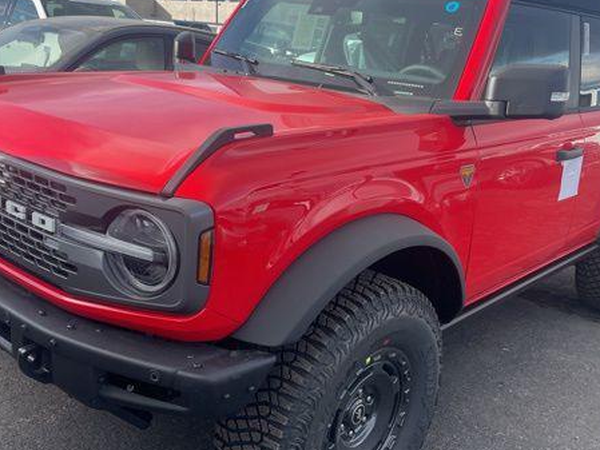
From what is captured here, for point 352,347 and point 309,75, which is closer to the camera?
point 352,347

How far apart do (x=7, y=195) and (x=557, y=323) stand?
11.7ft

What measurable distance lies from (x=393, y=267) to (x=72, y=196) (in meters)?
1.27

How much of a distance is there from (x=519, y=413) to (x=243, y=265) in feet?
6.73

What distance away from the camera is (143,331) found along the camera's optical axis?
1948 mm

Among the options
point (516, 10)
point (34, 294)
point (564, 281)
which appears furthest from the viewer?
point (564, 281)

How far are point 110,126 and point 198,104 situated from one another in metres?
0.38

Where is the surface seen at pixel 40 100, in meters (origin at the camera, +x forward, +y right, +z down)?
(2.34, -0.88, -0.42)

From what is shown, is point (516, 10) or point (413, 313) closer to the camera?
point (413, 313)

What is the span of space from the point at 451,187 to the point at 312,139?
29.8 inches

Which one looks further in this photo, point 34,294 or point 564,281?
point 564,281

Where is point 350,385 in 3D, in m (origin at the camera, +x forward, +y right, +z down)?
(2.25, 0.17, 0.52)

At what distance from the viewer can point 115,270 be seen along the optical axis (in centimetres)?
189

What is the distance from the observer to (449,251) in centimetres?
254

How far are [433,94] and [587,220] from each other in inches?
60.5

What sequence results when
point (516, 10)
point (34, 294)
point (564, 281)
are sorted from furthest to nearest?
1. point (564, 281)
2. point (516, 10)
3. point (34, 294)

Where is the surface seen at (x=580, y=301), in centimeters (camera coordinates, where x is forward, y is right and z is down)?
(469, 190, 52)

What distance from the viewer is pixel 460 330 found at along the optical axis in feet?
13.8

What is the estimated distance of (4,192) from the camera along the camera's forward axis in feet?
6.95

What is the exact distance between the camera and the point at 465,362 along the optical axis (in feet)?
12.4

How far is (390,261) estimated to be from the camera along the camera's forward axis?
102 inches

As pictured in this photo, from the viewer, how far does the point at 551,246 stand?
11.5 feet

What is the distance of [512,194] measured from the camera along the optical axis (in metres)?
2.96
